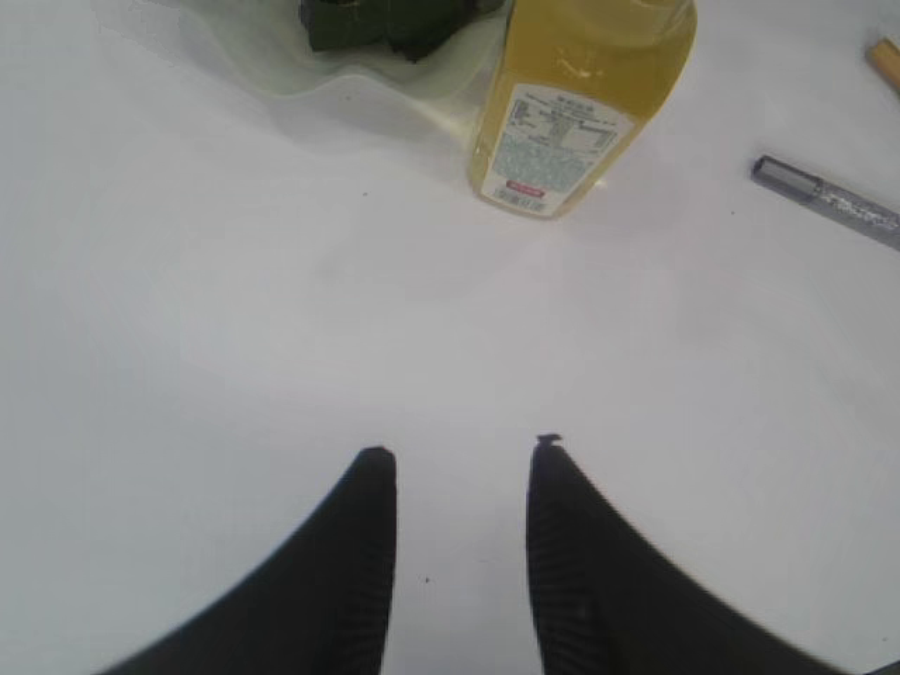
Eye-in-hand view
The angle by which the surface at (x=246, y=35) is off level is 52 degrees.
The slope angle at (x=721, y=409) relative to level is 0 degrees.
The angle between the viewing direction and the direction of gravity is 8 degrees.
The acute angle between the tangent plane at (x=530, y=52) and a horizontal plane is 61 degrees.
